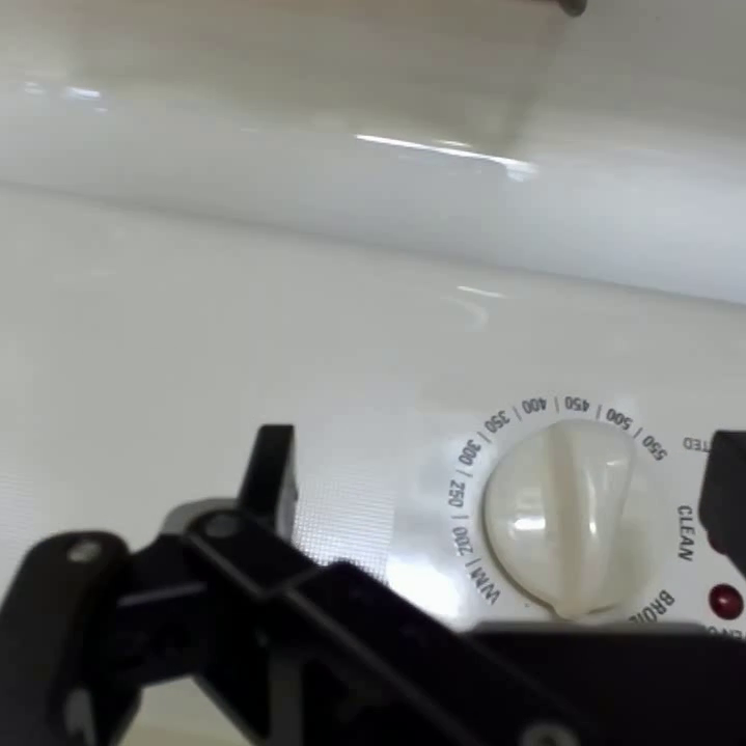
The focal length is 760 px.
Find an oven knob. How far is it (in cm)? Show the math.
Pixel: (558, 486)
Edges: (483, 512), (622, 523)
Apparent span = sqrt((622 - 483)^2 + (523 - 512)^2) = 139 px
Actual span ≈ 3.8 cm
Distance = focal length * actual span / apparent span = 760 * 3.8 / 139 = 20.8 cm
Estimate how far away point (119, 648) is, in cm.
10.8
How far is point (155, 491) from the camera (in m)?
0.22
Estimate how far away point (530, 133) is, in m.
0.36
